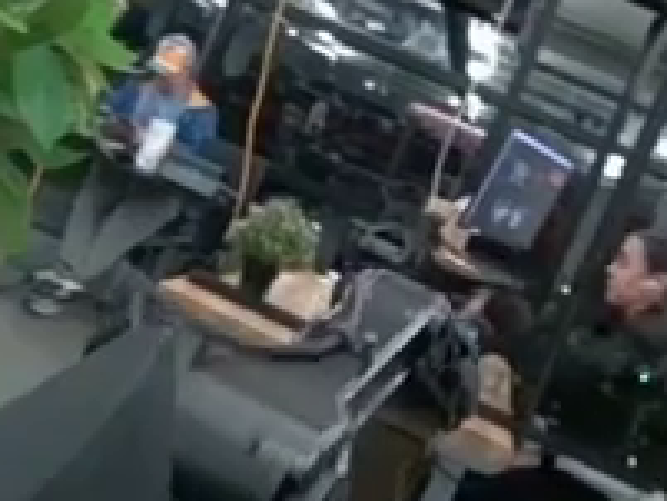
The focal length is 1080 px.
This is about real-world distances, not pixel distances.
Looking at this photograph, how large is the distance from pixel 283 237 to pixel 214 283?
0.683 feet

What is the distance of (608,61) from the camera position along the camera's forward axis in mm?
4755

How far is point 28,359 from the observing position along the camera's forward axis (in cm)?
412.2

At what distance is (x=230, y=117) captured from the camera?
4805 mm

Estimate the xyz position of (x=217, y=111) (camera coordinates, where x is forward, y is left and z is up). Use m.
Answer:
(4.743, 0.515, 0.622)

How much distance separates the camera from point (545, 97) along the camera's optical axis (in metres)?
4.777

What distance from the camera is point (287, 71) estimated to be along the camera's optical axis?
15.723 feet

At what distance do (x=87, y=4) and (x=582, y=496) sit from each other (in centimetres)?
208.0

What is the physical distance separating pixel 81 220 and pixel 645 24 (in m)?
2.689

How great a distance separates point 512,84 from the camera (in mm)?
4777

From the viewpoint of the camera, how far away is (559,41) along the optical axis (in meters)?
4.757

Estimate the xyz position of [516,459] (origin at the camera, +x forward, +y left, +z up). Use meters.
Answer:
(2.221, -0.371, -0.422)

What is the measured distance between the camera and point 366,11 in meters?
4.772

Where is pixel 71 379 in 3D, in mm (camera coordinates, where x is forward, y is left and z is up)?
(91, 22, -11)

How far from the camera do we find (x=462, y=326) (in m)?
0.561
